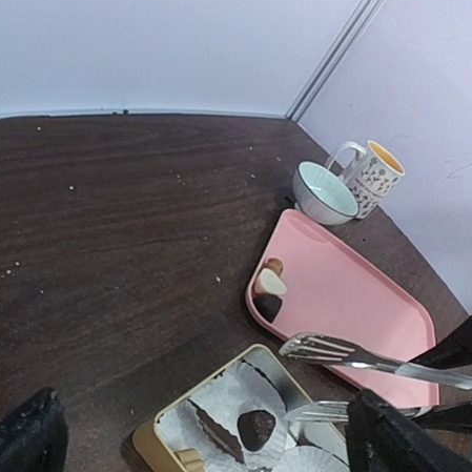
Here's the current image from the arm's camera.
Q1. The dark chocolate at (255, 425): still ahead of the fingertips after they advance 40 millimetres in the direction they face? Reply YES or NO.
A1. YES

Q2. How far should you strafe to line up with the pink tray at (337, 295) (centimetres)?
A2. Right 16.6 centimetres

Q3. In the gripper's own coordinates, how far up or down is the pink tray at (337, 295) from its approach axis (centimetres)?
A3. Down 16.2 centimetres

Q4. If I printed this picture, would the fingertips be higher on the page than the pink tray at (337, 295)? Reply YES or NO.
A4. NO

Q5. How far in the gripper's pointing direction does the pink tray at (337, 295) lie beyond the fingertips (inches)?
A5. 11.3 inches

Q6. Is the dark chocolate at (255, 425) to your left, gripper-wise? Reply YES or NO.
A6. NO

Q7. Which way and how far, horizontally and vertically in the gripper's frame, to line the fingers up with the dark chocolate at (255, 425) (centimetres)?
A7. Right 3.8 centimetres / down 14.9 centimetres

